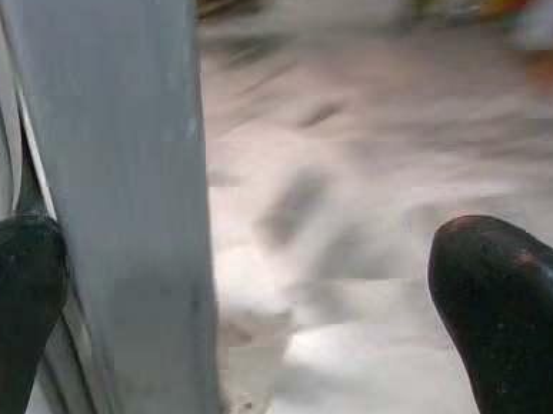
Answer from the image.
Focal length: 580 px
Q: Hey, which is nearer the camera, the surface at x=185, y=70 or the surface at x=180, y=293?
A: the surface at x=185, y=70
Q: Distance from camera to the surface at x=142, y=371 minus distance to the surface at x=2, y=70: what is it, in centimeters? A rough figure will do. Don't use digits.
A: three centimetres
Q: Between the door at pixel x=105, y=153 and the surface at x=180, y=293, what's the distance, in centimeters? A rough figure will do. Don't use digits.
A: three centimetres
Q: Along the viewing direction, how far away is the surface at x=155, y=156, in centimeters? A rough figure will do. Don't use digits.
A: nine centimetres
